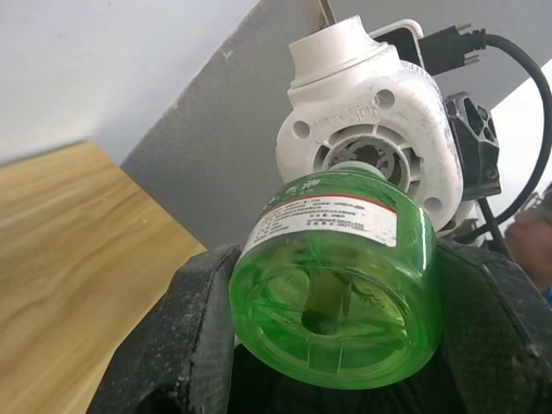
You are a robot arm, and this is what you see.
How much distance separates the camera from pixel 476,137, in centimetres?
Looks like 16.6 cm.
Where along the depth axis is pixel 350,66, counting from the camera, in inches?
Maybe 5.0 in.
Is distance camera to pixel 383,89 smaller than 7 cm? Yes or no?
No
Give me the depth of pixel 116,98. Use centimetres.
Estimated at 53.2 cm.
